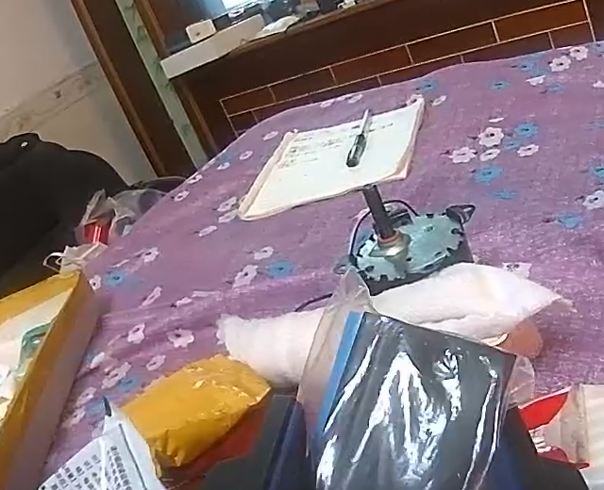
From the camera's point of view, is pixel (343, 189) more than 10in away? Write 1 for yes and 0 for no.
1
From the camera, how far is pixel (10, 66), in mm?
1659mm
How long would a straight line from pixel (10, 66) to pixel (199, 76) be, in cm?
68.1cm
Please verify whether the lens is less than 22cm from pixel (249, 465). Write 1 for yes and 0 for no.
1
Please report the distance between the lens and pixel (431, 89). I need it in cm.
65.8cm
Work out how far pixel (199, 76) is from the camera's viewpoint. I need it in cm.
156.9cm
